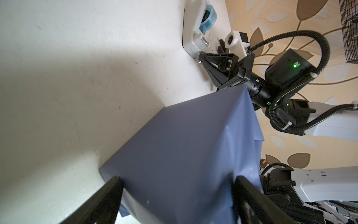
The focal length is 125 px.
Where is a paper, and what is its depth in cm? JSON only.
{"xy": [184, 145], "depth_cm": 10.0}
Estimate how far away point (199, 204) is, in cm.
6.6
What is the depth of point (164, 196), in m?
0.071
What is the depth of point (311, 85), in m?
0.507
